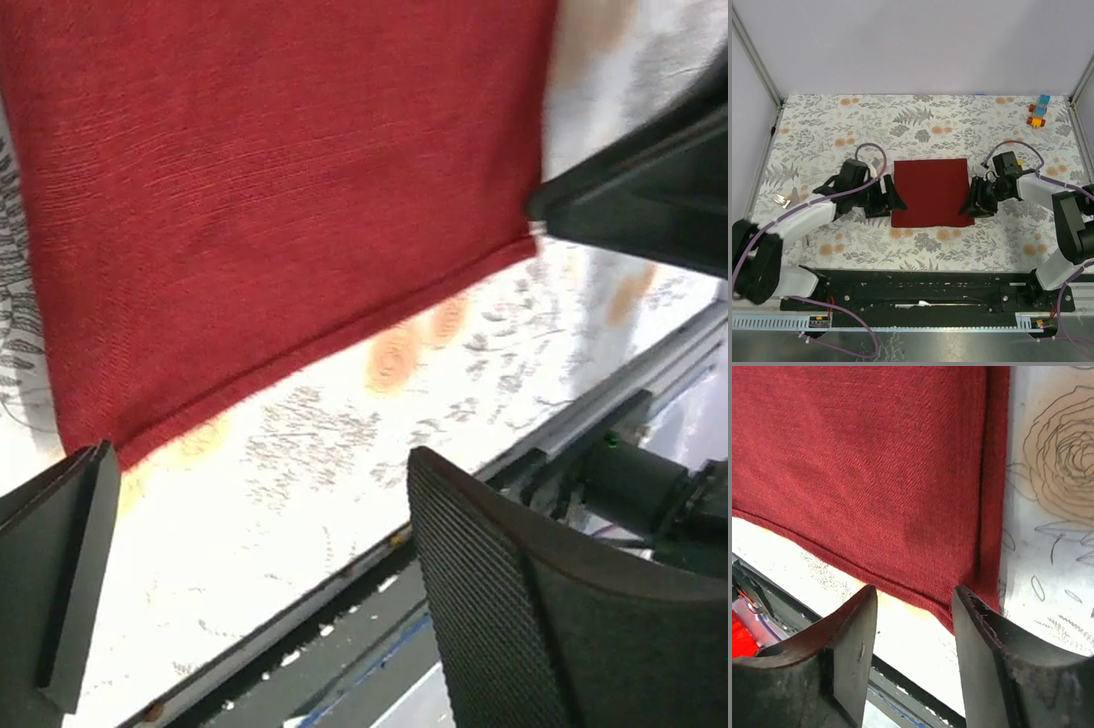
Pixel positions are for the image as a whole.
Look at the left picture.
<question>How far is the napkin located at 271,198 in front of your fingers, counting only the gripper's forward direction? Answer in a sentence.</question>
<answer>Projected onto the approach axis, the distance from the fingertips to the napkin located at 271,198 comes to 0.095 meters.</answer>
